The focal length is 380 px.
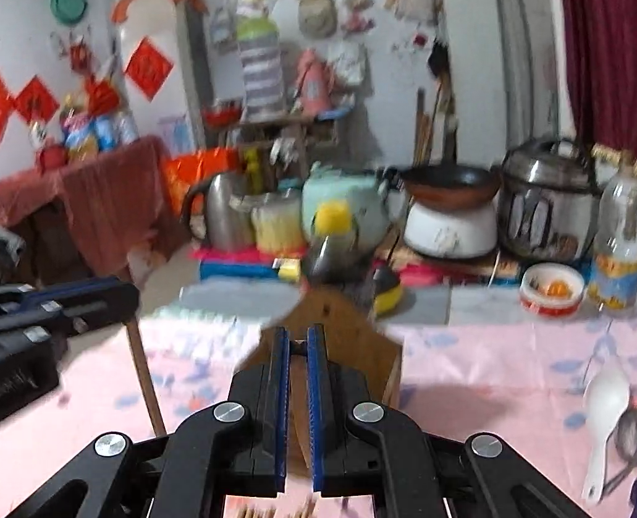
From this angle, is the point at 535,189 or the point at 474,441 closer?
the point at 474,441

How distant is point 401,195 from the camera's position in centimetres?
96.7

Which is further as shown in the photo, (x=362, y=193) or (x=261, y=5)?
(x=261, y=5)

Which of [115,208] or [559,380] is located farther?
[115,208]

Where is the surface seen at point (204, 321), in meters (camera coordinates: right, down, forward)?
(-0.215, 0.120, 0.692)

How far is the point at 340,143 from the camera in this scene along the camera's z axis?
2.15m

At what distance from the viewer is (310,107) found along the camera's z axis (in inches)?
77.71

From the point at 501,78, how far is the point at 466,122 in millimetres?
342

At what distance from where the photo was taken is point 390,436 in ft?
0.23

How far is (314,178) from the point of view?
94.3 centimetres

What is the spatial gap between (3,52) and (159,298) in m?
2.03

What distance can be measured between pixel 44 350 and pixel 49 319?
0.02 m

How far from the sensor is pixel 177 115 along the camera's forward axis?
222.0cm

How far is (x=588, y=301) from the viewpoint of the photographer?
1.833 ft

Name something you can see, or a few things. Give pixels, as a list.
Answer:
- spoons (607, 420)

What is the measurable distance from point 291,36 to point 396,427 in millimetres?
2518

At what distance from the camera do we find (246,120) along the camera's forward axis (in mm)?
2077

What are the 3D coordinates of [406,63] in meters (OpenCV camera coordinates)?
(0.549, -1.172, 2.050)
